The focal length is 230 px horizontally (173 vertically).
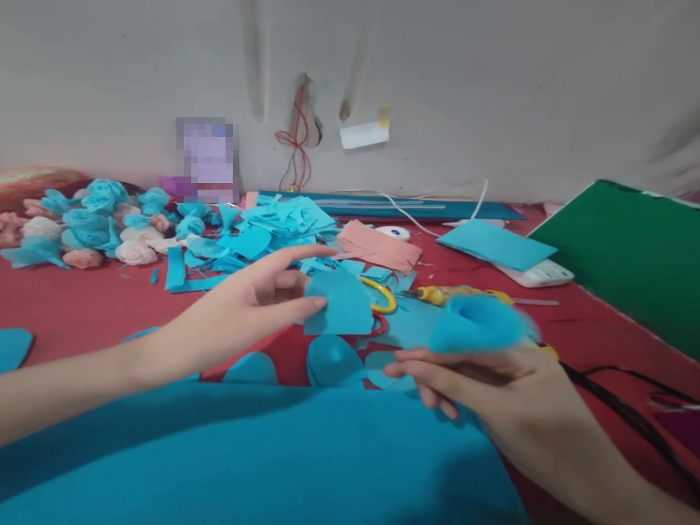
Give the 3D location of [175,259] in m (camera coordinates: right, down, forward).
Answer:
(-0.220, -0.005, 0.254)

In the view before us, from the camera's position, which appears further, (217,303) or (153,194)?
(153,194)

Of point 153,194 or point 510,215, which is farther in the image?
point 510,215

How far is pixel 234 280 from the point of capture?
0.122 metres

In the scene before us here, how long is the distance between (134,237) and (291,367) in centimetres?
26.7

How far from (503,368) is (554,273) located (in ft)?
0.960

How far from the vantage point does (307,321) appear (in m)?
0.148

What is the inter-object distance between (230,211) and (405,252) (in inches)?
10.93

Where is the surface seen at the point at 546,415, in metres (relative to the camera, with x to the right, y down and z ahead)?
(0.091, 0.097, 0.132)

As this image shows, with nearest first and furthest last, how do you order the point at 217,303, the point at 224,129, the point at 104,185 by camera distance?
the point at 217,303, the point at 104,185, the point at 224,129

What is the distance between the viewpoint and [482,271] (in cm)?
38.3

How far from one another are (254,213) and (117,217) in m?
0.175

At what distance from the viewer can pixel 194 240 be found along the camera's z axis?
0.266 metres

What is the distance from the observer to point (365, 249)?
0.347 metres

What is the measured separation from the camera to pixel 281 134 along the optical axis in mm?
351

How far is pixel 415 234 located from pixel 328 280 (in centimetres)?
32.1

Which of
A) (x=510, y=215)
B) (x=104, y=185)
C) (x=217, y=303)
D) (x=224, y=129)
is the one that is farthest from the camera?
(x=510, y=215)

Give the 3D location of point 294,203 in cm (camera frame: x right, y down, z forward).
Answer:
(-9.1, -12.7, 36.6)

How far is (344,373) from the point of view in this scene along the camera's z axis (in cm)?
20.1

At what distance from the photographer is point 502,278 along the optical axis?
1.248 feet

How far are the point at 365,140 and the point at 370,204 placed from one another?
134mm

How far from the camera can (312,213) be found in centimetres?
36.3
